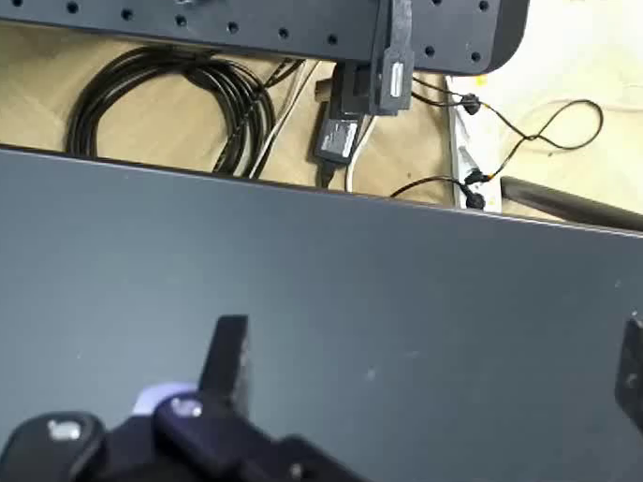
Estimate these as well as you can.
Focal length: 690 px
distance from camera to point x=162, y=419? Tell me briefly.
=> Seen from the camera, point x=162, y=419 lies at a depth of 110mm.
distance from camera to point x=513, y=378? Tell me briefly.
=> Seen from the camera, point x=513, y=378 lies at a depth of 489mm.
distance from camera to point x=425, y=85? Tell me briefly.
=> Seen from the camera, point x=425, y=85 lies at a depth of 1254mm.
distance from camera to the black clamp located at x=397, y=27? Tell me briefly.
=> Seen from the camera, the black clamp located at x=397, y=27 lies at a depth of 394mm.
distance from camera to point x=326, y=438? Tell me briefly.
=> Seen from the camera, point x=326, y=438 lies at a depth of 478mm.
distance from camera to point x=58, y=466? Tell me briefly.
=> Seen from the camera, point x=58, y=466 lies at a depth of 96mm.
